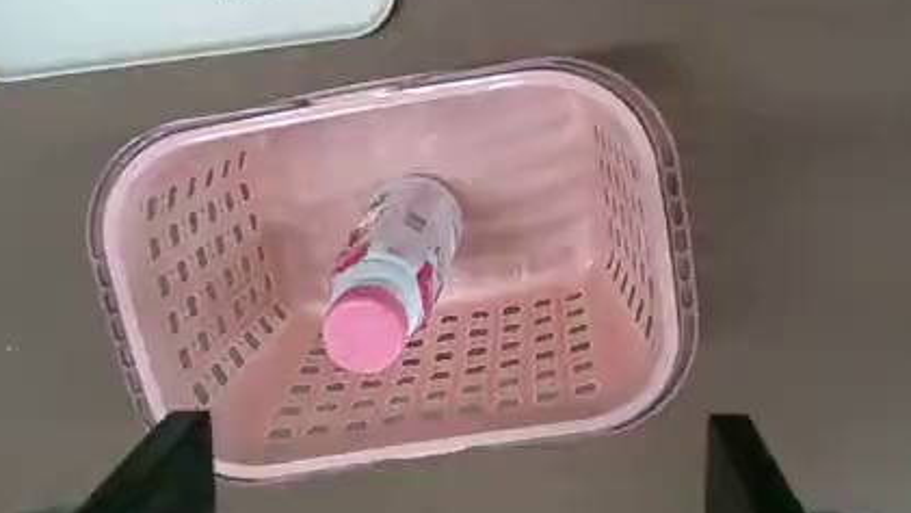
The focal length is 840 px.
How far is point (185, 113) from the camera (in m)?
0.583
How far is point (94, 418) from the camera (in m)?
0.630
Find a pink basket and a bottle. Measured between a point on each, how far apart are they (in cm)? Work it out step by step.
Pink basket: at (557, 336), depth ≈ 53.1 cm
Bottle: at (392, 262), depth ≈ 42.5 cm
Offset in the image plane ≈ 10.7 cm
Depth offset = 53.1 - 42.5 = 10.6 cm
Straight-line distance = √(offset in the image plane² + depth offset²) = √(10.7² + 10.6²) = 15.1 cm
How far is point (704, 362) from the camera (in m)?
0.613
